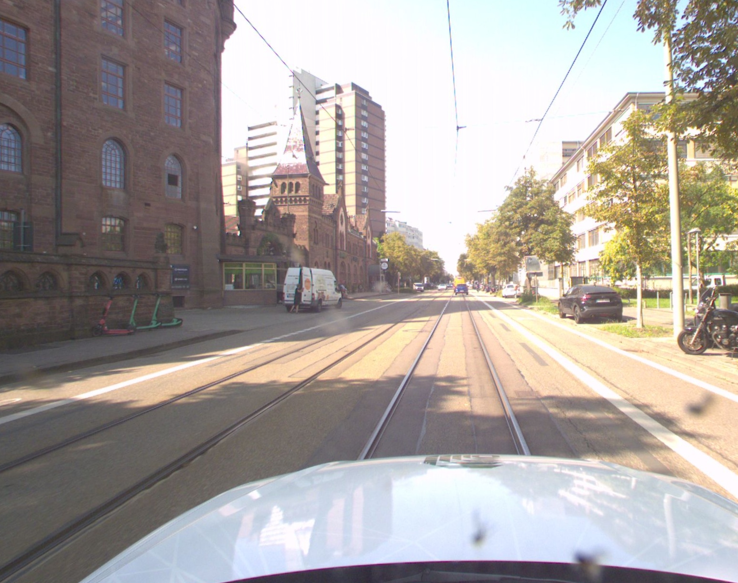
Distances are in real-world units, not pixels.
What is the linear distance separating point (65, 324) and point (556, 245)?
20145 millimetres

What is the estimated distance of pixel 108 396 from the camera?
7552mm

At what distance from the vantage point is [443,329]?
15.9 meters

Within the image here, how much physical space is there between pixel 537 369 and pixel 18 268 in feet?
40.4

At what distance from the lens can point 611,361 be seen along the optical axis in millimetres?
8620

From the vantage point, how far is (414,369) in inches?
340

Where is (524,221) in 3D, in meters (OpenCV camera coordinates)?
(12.18, -5.34, 34.38)

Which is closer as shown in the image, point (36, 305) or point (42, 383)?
point (42, 383)

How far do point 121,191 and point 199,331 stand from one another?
12.4 meters

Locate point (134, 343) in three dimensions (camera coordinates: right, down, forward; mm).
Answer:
(-6014, 1355, 13776)

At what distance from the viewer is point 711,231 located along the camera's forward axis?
25.4m

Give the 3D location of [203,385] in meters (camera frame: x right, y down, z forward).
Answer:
(-2.47, 1.45, 7.92)

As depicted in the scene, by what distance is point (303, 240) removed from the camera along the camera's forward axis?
46.9 m

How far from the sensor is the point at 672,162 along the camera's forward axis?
1075cm

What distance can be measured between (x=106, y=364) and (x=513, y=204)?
29.2 m

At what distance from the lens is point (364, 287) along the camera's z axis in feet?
237

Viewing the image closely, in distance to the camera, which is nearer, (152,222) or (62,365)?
(62,365)

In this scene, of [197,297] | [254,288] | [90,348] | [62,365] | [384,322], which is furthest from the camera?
[254,288]

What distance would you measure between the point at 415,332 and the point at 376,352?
4269 mm

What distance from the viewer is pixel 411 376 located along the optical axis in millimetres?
7958

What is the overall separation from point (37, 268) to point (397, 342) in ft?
29.8

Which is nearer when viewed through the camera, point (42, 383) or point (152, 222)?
point (42, 383)

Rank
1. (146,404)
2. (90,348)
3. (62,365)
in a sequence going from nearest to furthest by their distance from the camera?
(146,404) < (62,365) < (90,348)
